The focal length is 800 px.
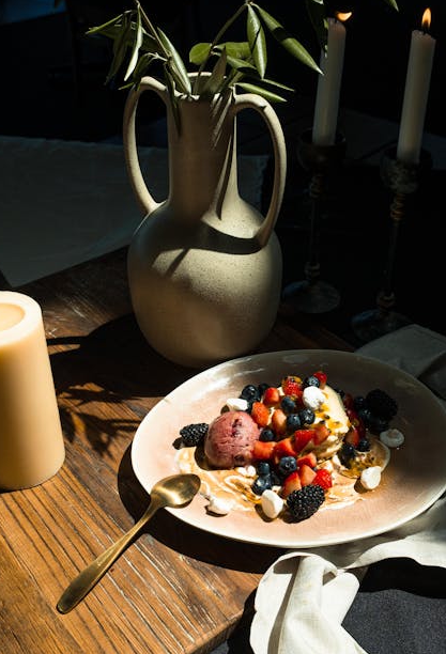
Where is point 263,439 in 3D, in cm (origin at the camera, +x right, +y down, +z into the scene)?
(4, 11, 74)

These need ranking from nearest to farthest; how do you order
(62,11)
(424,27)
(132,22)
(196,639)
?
1. (196,639)
2. (132,22)
3. (424,27)
4. (62,11)

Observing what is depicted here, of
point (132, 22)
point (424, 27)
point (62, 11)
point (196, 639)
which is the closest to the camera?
point (196, 639)

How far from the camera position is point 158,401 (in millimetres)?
827

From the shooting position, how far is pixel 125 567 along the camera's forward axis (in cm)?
65

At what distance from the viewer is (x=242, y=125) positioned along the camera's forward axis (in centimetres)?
203

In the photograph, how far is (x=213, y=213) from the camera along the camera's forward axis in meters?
0.79

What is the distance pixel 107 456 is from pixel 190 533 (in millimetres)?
127

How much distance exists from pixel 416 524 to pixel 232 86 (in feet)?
1.43

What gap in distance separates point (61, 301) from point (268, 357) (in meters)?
0.28

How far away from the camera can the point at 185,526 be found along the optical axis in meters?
0.69

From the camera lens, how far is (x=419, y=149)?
3.12 ft

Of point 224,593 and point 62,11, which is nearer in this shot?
point 224,593

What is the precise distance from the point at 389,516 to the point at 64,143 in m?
1.13

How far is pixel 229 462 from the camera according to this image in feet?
2.39

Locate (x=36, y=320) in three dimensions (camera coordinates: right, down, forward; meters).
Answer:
(-0.15, -0.01, 0.66)

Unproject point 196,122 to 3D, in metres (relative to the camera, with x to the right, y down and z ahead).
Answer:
(-0.03, -0.19, 0.74)

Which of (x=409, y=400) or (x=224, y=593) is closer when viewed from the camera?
(x=224, y=593)

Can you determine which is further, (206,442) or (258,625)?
(206,442)

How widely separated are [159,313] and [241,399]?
4.9 inches

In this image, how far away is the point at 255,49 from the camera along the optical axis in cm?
69

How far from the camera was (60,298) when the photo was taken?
98cm

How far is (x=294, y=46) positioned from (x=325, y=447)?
365 millimetres
